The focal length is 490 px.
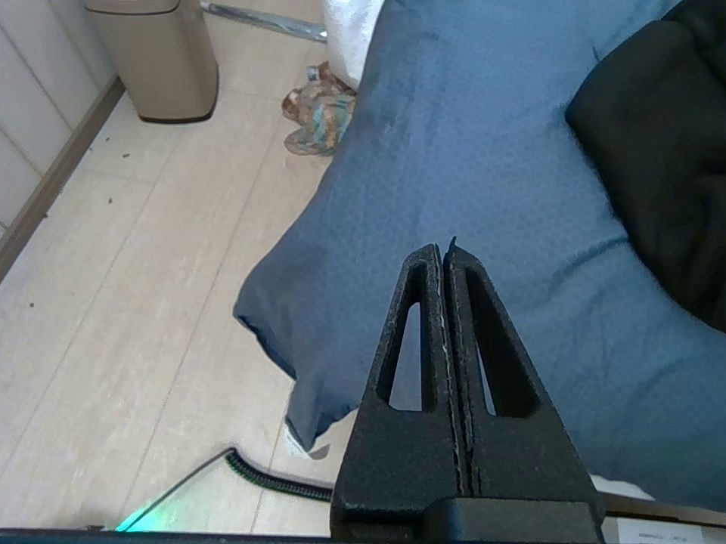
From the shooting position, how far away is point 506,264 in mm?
341

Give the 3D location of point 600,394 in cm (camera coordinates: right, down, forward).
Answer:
(17.8, 9.1, 35.3)

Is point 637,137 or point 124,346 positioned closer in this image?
point 637,137

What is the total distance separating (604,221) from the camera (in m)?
0.346

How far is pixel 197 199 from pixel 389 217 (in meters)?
1.093

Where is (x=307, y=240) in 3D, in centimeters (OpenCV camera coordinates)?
(-4.5, -2.6, 41.3)

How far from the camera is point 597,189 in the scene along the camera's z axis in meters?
0.356

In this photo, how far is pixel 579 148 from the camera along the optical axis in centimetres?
37.3

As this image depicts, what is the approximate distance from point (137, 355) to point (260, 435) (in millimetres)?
353

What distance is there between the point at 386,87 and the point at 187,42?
3.312ft

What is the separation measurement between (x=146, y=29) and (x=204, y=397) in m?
0.859

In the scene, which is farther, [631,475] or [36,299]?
[36,299]

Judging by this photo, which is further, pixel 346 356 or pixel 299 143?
pixel 299 143

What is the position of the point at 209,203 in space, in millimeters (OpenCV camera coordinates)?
(-408, -181, 1344)

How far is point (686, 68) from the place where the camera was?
1.126 feet

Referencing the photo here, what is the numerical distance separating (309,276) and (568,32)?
315mm

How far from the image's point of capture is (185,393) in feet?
3.656

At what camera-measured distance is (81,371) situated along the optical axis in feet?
3.780

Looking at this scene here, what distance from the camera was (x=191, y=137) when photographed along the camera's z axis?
4.768ft

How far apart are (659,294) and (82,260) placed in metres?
1.325

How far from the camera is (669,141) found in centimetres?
32.6
